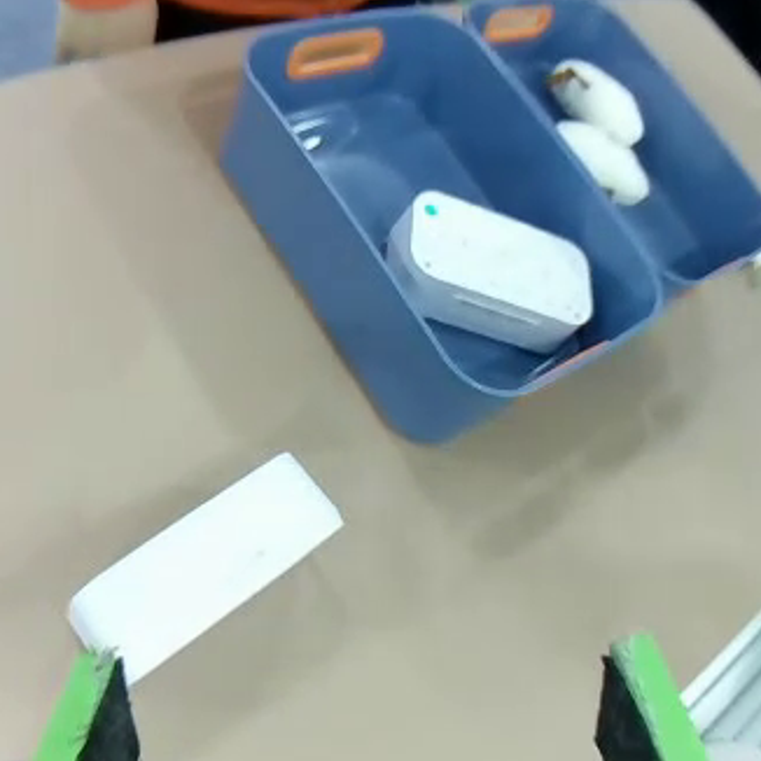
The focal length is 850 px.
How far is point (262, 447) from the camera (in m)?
0.49
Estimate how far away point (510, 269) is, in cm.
54.1
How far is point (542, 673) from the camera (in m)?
0.51
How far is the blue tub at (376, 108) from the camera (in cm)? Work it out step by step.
Real size ≈ 29.8 cm
Edges: (311, 22), (545, 385)
Size in the image = √((545 - 311)² + (385 - 22)²) = 432 px
Distance = focal length · real size / size in the image = 850 · 29.8 / 432 = 58.6 cm
